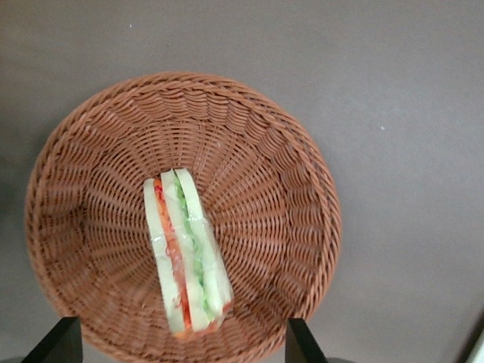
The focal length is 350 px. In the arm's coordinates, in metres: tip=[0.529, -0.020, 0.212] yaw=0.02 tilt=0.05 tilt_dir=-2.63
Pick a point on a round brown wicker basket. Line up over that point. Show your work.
Round brown wicker basket: at (256, 166)
Where the gripper would land: (203, 245)
Gap right in the image ≈ 0.049 m
Gap up in the image ≈ 0.061 m
Image right, in the arm's axes = (cos(yaw), sin(yaw)) = (cos(0.02), sin(0.02)) = (1.000, 0.020)
Image up, in the arm's axes = (-sin(yaw), cos(yaw)) = (-0.020, 1.000)
Move = gap right × image right + gap up × image up = 0.049 × (1.000, 0.020) + 0.061 × (-0.020, 1.000) = (0.048, 0.062) m
Goal = tip + move = (0.529, -0.020) + (0.048, 0.062) = (0.577, 0.042) m
Length of the move = √(0.048² + 0.062²) = 0.078 m
Lined up before the move (within 0.02 m)? 0.078 ≥ 0.02, so no
